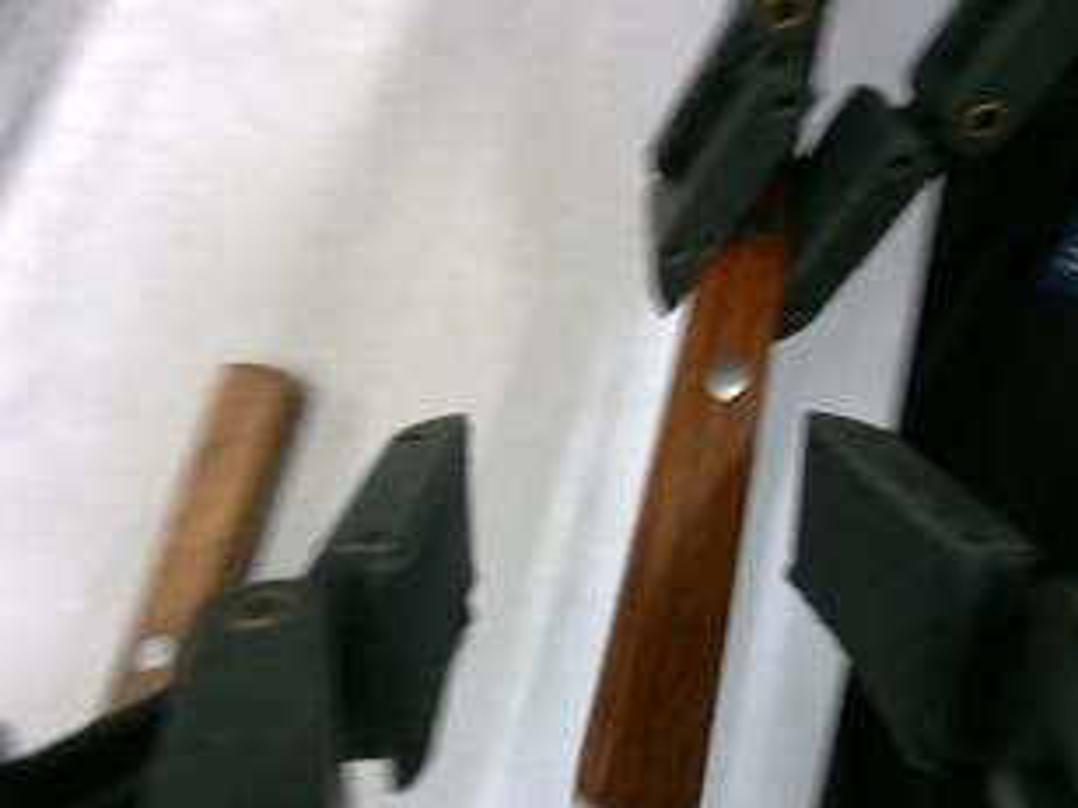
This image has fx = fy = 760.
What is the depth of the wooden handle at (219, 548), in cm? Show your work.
Physical span ≈ 1.6 cm
Edge pixels: (170, 532), (246, 558)
Span in the image = √((246 − 170)² + (558 − 532)²) = 80 px
Distance from the camera = focal length × physical span ÷ span in the image = 760 × 1.6 ÷ 80 = 15.2 cm
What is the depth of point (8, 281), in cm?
17.4
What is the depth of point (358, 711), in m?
0.071
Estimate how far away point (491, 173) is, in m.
0.186
